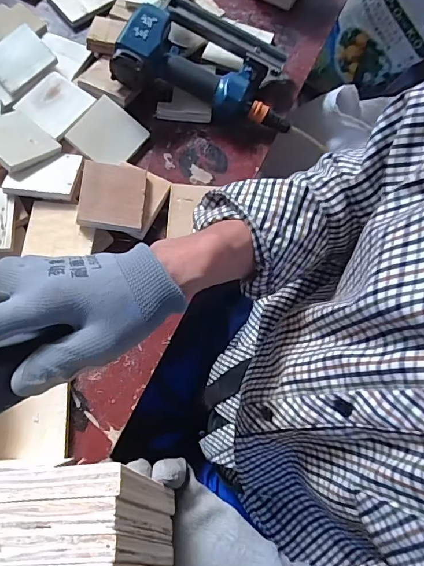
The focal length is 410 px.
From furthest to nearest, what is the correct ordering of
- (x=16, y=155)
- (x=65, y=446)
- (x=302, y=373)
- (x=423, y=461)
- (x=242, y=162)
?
(x=242, y=162), (x=16, y=155), (x=65, y=446), (x=302, y=373), (x=423, y=461)

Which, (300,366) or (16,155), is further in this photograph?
(16,155)

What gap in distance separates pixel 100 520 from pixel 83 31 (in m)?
0.728

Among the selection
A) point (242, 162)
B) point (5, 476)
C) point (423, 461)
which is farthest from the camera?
point (242, 162)

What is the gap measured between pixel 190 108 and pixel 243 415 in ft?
1.459

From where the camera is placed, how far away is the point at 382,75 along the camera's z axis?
1.228 metres

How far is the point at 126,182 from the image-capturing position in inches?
21.31

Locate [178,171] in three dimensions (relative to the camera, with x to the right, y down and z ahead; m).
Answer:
(-0.055, -0.160, 0.598)

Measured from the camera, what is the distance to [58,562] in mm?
192

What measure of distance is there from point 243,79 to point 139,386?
45.5 centimetres

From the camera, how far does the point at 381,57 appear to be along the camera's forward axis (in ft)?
3.933

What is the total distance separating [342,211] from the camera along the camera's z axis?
1.204 feet

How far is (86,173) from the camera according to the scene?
1.721 feet

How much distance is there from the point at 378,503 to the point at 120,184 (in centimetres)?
44.0

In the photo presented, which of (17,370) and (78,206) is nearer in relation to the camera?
(17,370)

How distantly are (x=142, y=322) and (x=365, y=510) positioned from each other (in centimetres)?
19.9

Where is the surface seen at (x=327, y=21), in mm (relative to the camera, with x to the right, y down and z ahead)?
(180, -429, 729)

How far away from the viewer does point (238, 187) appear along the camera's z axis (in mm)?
356

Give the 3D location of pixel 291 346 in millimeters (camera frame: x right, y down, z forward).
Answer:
(64, 56, 368)

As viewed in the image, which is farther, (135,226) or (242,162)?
(242,162)

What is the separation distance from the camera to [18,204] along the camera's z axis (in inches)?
20.46

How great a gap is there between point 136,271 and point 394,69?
119.5 cm

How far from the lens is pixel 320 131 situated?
771mm
